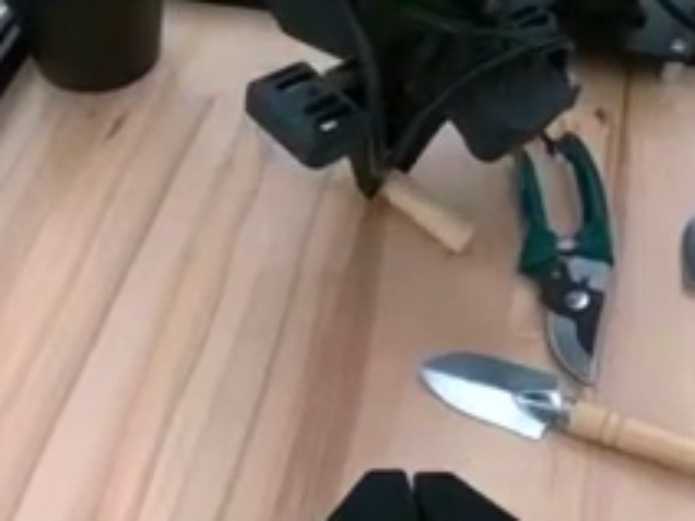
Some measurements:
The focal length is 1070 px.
1. Estimate depth: the spot at (309, 263). I need it in cm. Number only.
59.2
2. Would the spot at (467, 437) be more than 100 centimeters from the camera in this shot? Write 1 for yes and 0 for no.
0
3. I'd like the distance from the camera to the spot at (214, 224). I need it in cm. Number only.
61.3
4. Estimate how far the spot at (188, 211) lies from the spot at (467, 437) in the physical scene. I need it in cm. Number only.
21.5
